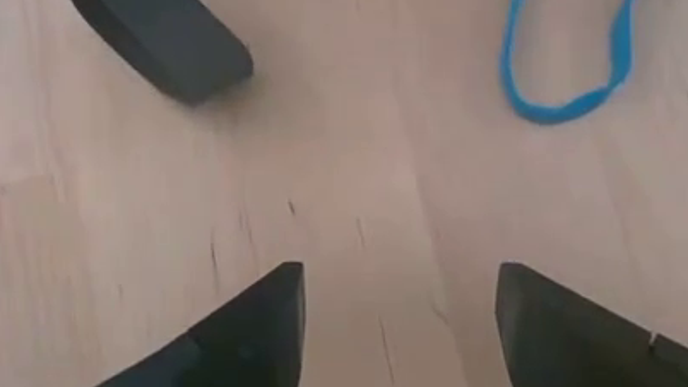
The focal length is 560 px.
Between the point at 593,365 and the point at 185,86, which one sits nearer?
the point at 593,365

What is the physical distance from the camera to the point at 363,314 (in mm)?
142

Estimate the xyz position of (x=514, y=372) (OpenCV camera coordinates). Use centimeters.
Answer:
(3.0, 3.2, 9.7)

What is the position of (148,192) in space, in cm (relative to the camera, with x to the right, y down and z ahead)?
(-5.4, 0.0, 15.4)

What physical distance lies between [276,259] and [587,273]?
0.259 feet

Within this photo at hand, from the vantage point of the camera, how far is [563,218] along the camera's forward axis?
0.458ft

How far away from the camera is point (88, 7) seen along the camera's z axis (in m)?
0.149

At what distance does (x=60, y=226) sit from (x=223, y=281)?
50mm

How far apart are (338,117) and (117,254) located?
7.1 centimetres

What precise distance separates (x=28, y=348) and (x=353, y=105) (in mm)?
112

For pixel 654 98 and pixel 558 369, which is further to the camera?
pixel 654 98

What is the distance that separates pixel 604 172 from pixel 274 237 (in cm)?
8.6

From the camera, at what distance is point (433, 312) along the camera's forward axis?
14.0 centimetres

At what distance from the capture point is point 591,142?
0.141m

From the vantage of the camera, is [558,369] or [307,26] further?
[307,26]

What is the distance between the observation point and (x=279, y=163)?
15.0cm

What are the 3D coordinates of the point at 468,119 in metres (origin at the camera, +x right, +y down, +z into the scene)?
(0.032, -0.019, 0.146)

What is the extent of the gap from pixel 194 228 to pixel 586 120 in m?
0.107

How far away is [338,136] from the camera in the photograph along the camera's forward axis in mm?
150

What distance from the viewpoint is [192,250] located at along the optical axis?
15.0 cm

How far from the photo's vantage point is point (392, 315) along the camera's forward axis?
0.141 metres
